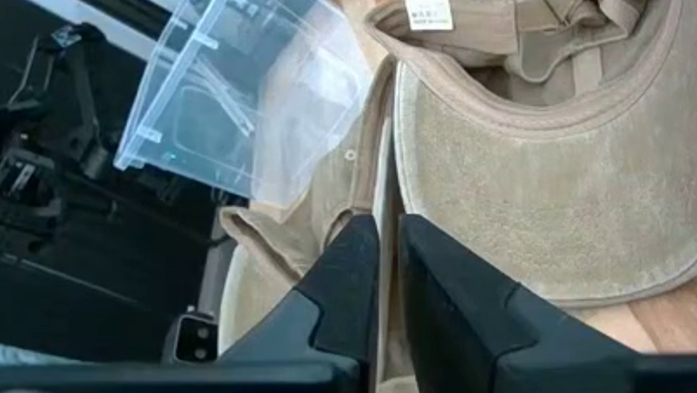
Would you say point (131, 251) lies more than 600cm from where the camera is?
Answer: No.
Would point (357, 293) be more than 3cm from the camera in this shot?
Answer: Yes.
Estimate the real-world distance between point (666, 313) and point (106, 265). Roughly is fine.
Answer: 314cm or so.
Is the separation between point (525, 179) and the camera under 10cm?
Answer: No.
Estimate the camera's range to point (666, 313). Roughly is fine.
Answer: It's about 20cm away.
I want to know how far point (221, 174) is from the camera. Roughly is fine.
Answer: Looks like 49cm.
